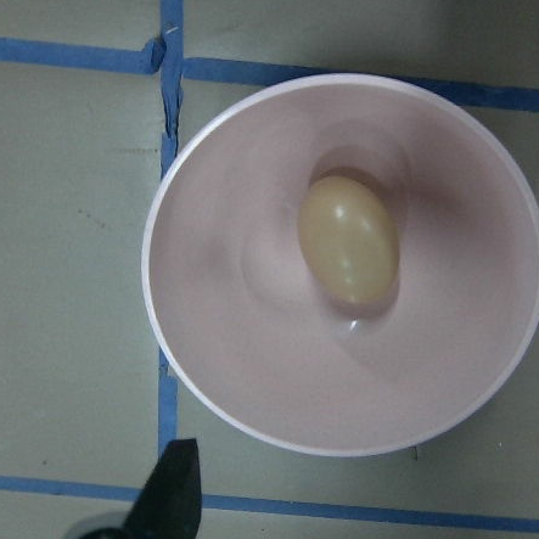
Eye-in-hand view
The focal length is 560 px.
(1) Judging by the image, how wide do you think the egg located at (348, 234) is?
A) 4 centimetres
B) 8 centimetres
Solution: A
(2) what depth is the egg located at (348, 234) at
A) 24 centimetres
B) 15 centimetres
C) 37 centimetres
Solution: A
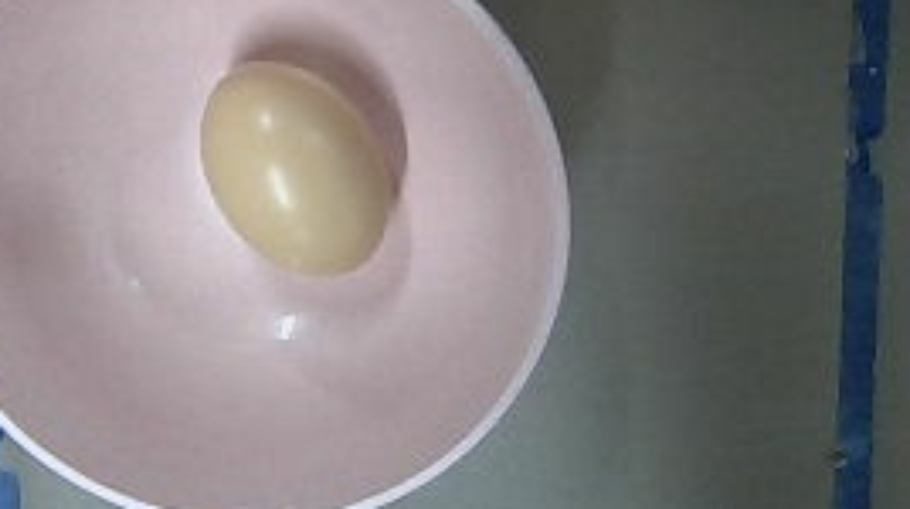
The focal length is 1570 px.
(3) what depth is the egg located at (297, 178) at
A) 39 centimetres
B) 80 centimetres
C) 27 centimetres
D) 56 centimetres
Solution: A
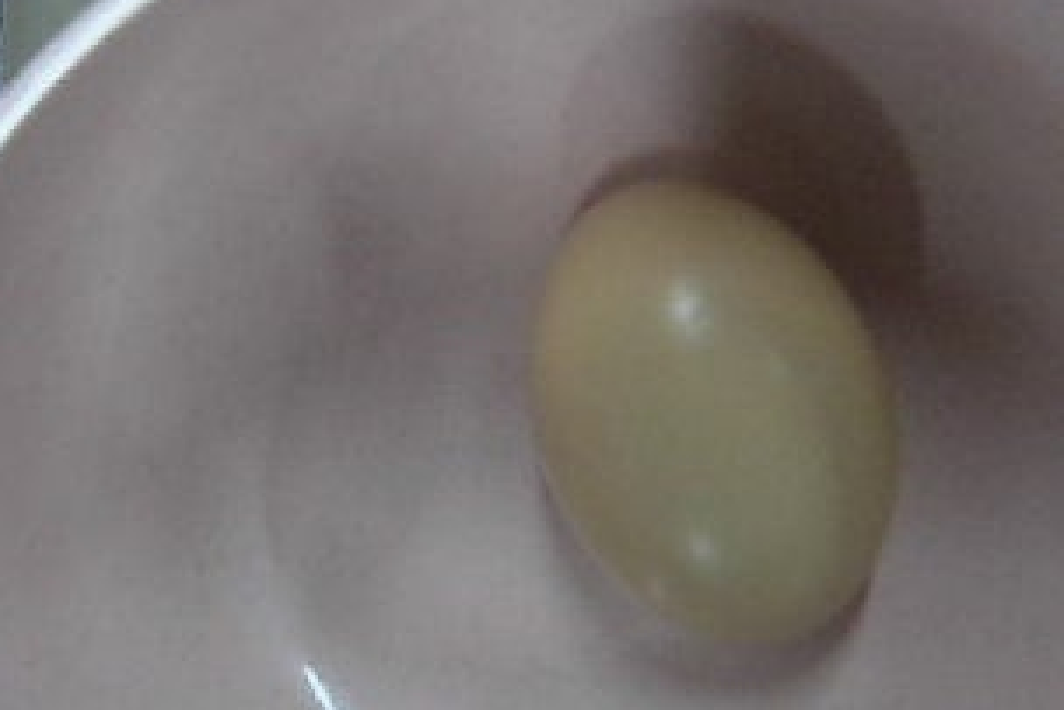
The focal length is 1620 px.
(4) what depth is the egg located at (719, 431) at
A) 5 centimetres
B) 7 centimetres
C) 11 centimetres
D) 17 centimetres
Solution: D
